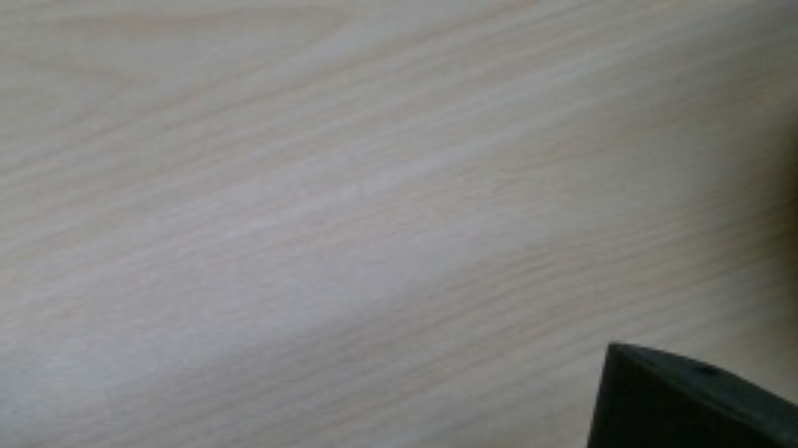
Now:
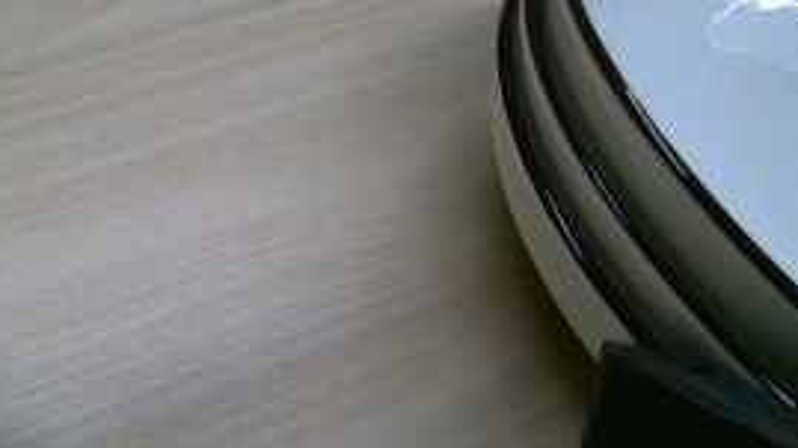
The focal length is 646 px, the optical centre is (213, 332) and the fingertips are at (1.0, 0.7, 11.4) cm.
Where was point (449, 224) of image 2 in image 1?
[740, 249]
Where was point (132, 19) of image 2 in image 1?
[366, 35]
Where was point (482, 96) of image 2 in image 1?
[796, 87]
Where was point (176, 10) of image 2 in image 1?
[410, 22]
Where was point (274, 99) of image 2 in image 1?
[525, 115]
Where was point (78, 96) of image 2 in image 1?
[322, 120]
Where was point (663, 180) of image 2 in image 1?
out of view
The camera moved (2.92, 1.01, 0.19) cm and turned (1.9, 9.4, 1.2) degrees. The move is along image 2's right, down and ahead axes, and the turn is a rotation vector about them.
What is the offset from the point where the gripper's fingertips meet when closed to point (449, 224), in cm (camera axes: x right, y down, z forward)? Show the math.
Same point in image 1: (740, 249)
Lens distortion: small
Without the rotation = (740, 249) rotated by (-1.9, -9.4, -1.2) degrees = (580, 270)
Parallax in x = 580 - 449 = 131 px
Pixels from centre = 580 - 213 = 367 px
Depth = (focal length * move right - pixels from centre * move ahead) / parallax = (646 * 2.92 - 367 * 0.19) / 131 = (1886.32 - 69.73) / 131 = 1816.59 / 131 = 13.9 cm
Right of the camera = (x - centre x) * depth / focal length = (449 - 213) * 13.9 / 646 = 5.1 cm
Down from the camera = (y - centre y) * depth / focal length = (224 - 332) * 13.9 / 646 = -2.3 cm
From the fingertips = (right, down, depth) - fingertips = (5.1, -2.3, 13.9) - (1.0, 0.7, 11.4) = (4.1, -3.0, 2.5) cm
Between the fingers? no
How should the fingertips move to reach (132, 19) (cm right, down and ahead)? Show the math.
Same point in image 1: (366, 35)
Lens distortion: small
Without the rotation = (366, 35) rotated by (-1.9, -9.4, -1.2) degrees = (250, 65)
Parallax in x = 250 - 132 = 118 px
Pixels from centre = 250 - 213 = 37 px
Depth = (focal length * move right - pixels from centre * move ahead) / parallax = (646 * 2.92 - 37 * 0.19) / 118 = (1886.32 - 7.03) / 118 = 1879.29 / 118 = 15.9 cm
Right of the camera = (x - centre x) * depth / focal length = (132 - 213) * 15.9 / 646 = -2.0 cm
Down from the camera = (y - centre y) * depth / focal length = (19 - 332) * 15.9 / 646 = -7.7 cm
From the fingertips = (right, down, depth) - fingertips = (-2.0, -7.7, 15.9) - (1.0, 0.7, 11.4) = (-3.0, -8.4, 4.5) cm
Between the fingers? no
